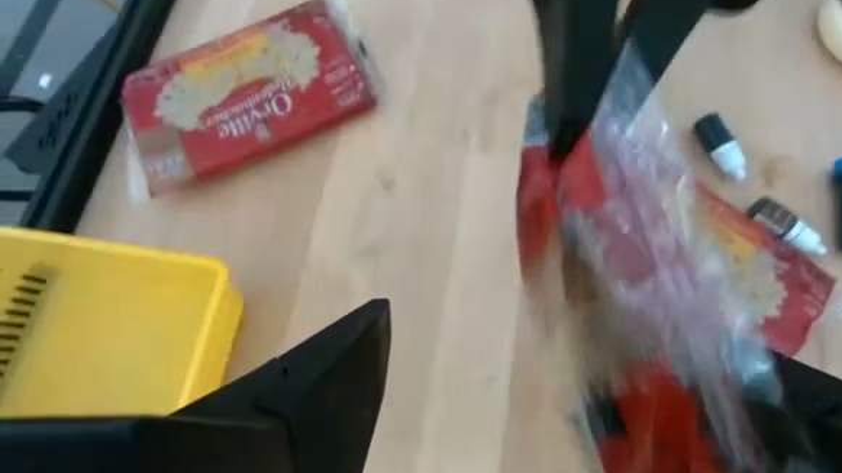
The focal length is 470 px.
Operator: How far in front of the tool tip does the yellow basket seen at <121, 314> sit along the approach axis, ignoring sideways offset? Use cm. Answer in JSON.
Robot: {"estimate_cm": 15.4}
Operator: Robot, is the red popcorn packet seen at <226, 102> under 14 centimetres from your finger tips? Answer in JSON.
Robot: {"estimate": false}
